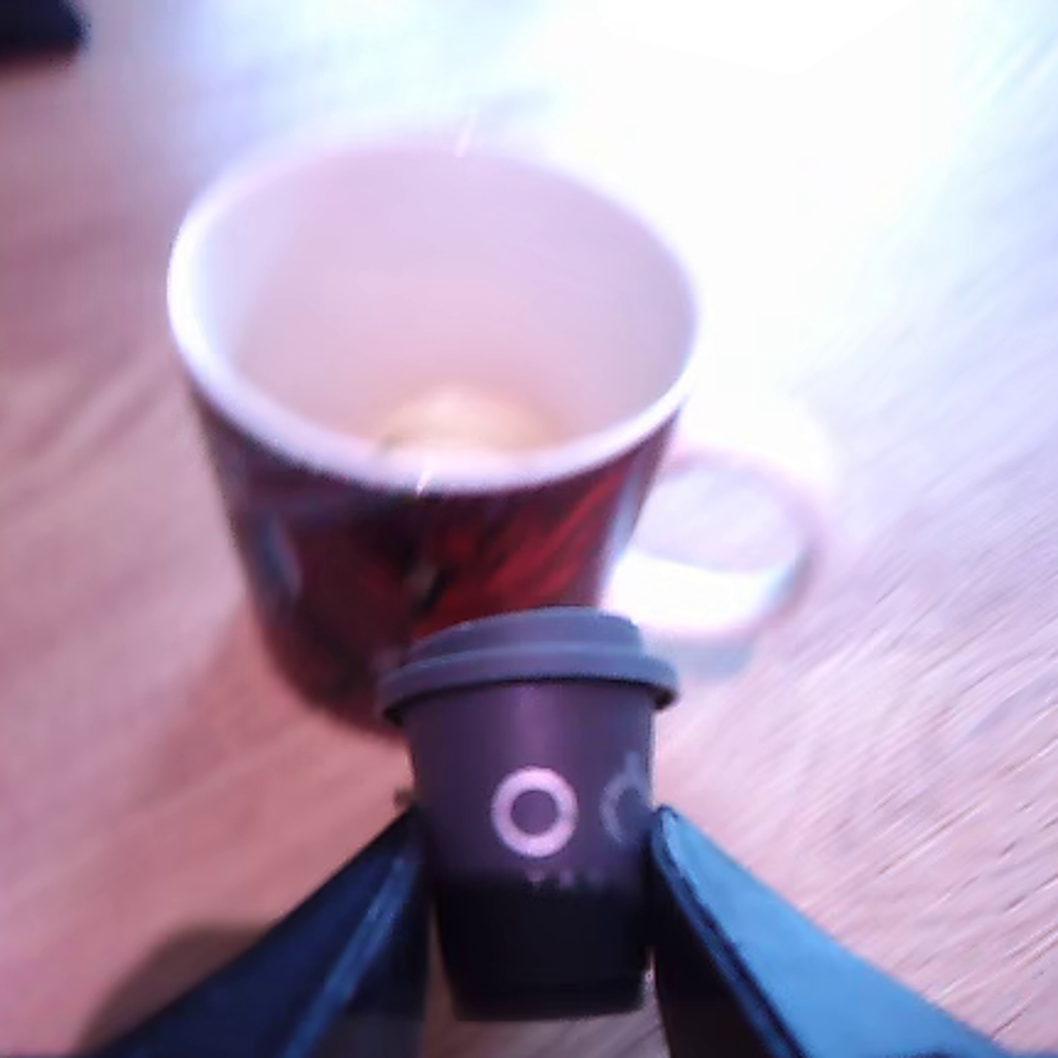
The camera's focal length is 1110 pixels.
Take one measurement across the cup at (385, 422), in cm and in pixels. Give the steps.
Physical span ≈ 7.3 cm
Endpoints: (212, 459), (687, 359)
Apparent span = √((687 − 212)² + (459 − 359)²) = 485 px
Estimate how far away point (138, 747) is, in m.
0.206
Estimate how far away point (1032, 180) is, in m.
0.356
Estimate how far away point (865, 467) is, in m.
0.269
